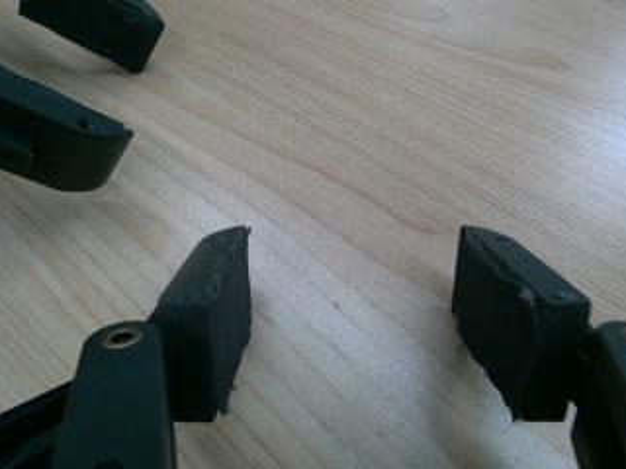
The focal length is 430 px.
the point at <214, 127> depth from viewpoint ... 14 cm.
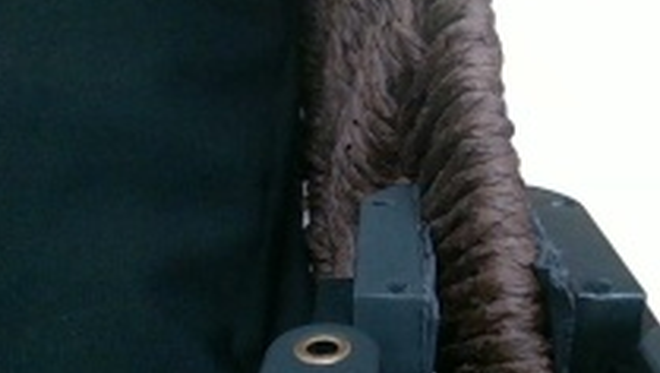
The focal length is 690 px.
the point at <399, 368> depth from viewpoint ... 8 cm.
